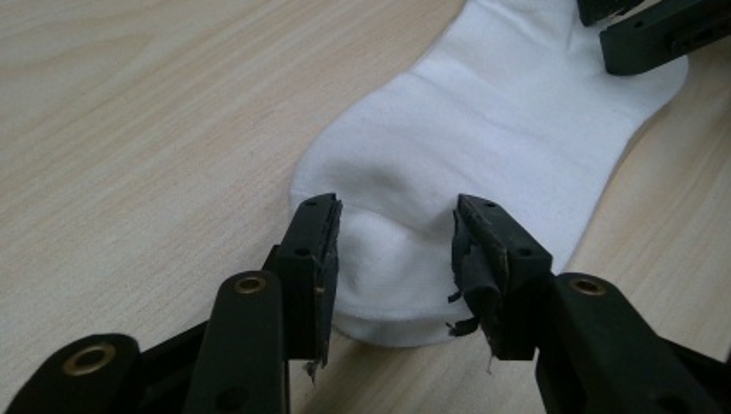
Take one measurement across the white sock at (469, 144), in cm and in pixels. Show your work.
True span: about 8.2 cm
Edges: (405, 73), (569, 255)
Span in pixels = sqrt((569 - 405)^2 + (255 - 73)^2) = 245 px
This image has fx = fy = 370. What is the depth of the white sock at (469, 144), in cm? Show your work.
Distance = focal length * true span / span in pixels = 370 * 8.2 / 245 = 12.4 cm
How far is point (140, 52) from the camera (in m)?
0.140
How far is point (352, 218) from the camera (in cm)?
10.1
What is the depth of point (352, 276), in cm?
9.4
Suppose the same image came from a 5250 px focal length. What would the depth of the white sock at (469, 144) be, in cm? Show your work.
Distance = focal length * true span / span in pixels = 5250 * 8.2 / 245 = 175.7 cm
